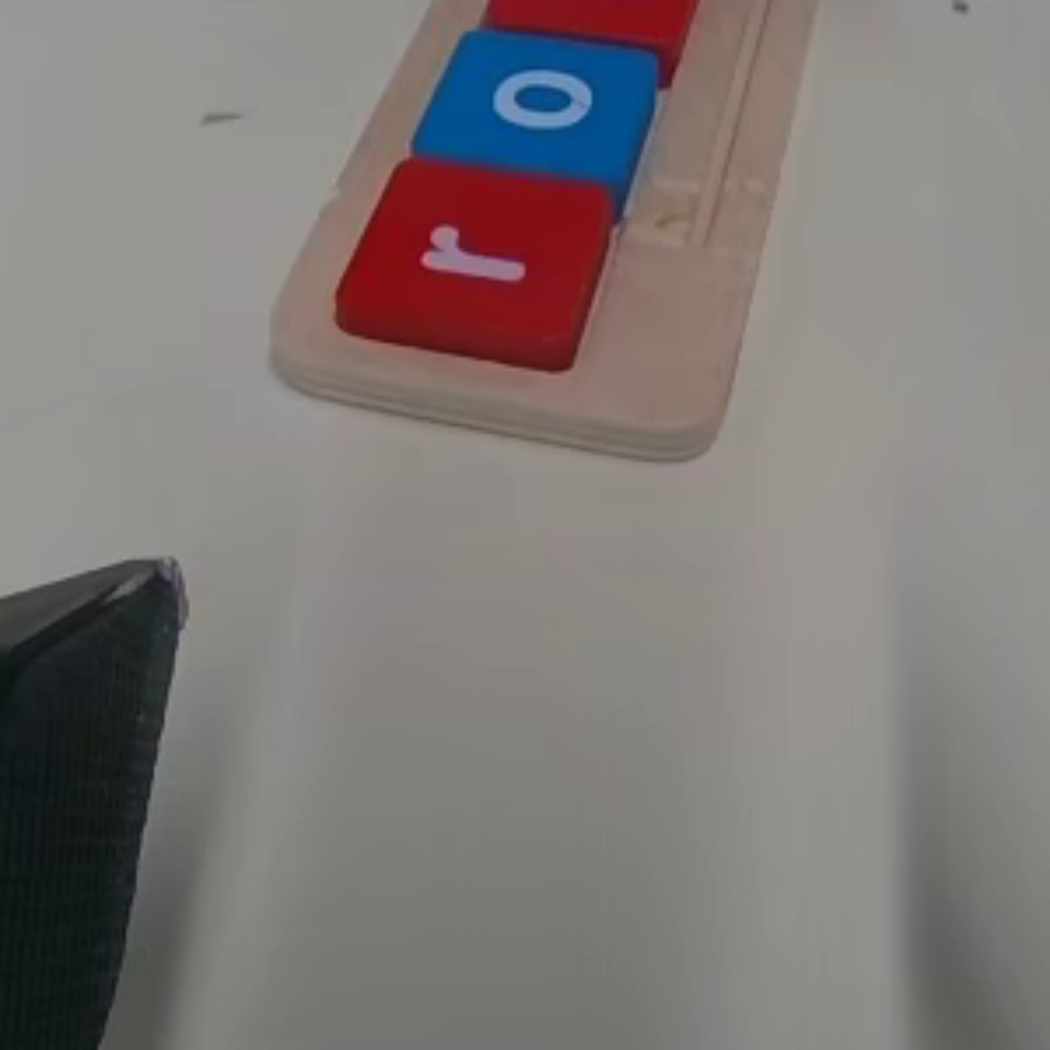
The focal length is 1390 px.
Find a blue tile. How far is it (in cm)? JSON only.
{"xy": [523, 103], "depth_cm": 21.3}
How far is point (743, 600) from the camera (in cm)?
17.2
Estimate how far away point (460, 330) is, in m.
0.187
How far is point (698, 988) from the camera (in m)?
0.144
